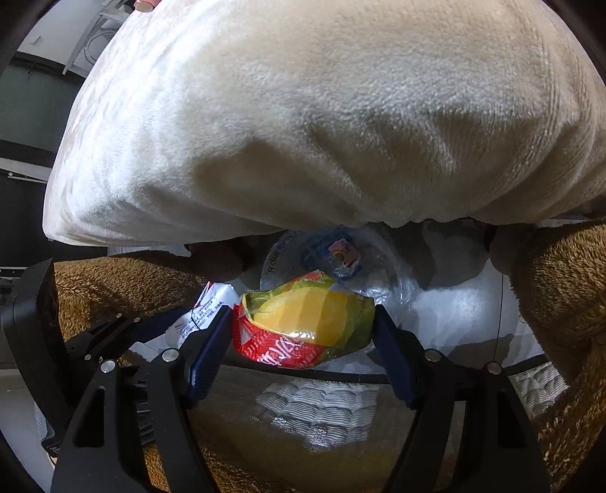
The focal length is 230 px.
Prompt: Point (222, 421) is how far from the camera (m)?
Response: 0.253

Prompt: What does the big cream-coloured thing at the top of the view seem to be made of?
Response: It seems to be made of soft, plush fabric.

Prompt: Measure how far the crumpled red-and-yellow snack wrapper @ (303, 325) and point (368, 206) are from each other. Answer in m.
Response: 0.063

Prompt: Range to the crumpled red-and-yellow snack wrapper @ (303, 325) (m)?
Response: 0.098

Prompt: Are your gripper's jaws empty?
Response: No, they aren't.

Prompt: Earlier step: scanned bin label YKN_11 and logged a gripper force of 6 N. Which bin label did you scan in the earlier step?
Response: The bin label I scanned was YKN_11.

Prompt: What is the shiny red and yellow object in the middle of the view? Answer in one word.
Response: Wrapper

